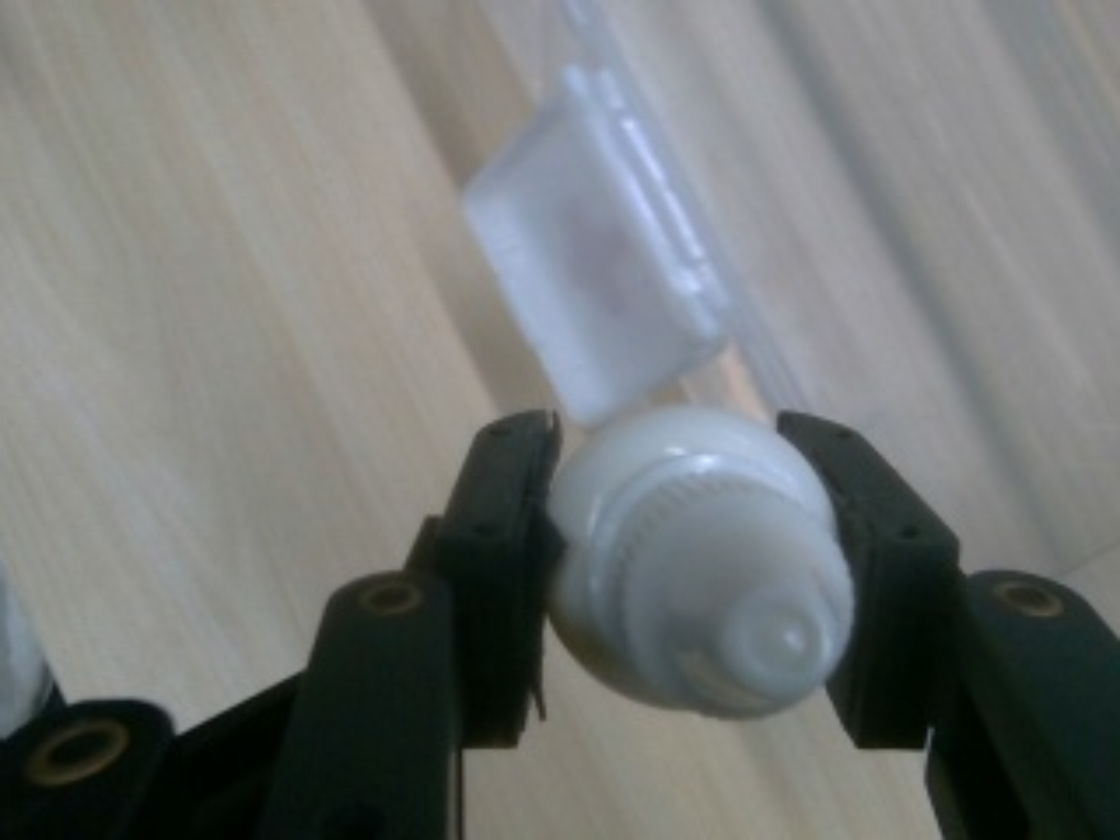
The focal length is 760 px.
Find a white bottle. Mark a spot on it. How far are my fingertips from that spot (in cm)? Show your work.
Where the fingertips would meet: at (649, 478), depth ≈ 11.2 cm
White bottle: at (701, 593), depth ≈ 7.0 cm
Forward = object depth - fingertip depth = 7.0 - 11.2 = -4.2 cm
Right of the fingertips ≈ 0.1 cm
Down from the fingertips ≈ 0.8 cm
Straight-line distance = √(forward² + right² + down²) = √((-4.2)² + 0.1² + 0.8²) = 4.3 cm
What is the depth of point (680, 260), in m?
0.15
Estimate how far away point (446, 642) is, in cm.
6.6
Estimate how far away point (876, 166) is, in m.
0.26
